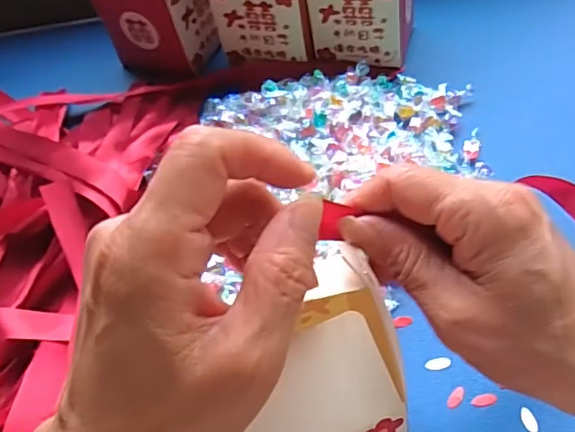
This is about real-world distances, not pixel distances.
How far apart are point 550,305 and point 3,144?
411mm

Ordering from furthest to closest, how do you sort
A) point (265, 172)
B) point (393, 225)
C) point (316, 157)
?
1. point (316, 157)
2. point (393, 225)
3. point (265, 172)

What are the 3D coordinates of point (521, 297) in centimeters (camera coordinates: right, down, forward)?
(7.7, 2.7, 16.4)

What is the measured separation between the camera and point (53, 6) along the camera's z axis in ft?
2.052

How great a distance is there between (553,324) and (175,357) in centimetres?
11.6

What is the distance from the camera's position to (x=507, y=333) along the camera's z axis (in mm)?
167

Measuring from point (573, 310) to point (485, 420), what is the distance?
13.2 centimetres

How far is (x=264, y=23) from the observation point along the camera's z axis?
472 millimetres

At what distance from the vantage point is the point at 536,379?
0.168 m

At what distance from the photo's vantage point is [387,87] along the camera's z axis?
17.52 inches

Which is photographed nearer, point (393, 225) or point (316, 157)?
point (393, 225)

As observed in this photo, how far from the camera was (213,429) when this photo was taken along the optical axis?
0.528 ft

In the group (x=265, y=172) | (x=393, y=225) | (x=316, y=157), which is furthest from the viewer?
(x=316, y=157)

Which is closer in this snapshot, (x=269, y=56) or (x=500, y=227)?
(x=500, y=227)

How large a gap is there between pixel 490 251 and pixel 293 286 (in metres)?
0.066

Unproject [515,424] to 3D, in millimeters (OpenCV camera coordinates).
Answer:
(120, 109, 263)

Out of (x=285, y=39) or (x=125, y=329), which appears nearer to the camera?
(x=125, y=329)

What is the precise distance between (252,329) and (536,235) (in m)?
0.097

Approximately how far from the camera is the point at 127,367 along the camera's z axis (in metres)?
0.152

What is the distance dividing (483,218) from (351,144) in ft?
0.717

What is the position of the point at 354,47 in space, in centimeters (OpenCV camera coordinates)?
(6.3, -15.2, 48.0)

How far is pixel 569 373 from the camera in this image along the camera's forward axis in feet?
0.532

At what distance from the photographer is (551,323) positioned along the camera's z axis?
16.2 cm
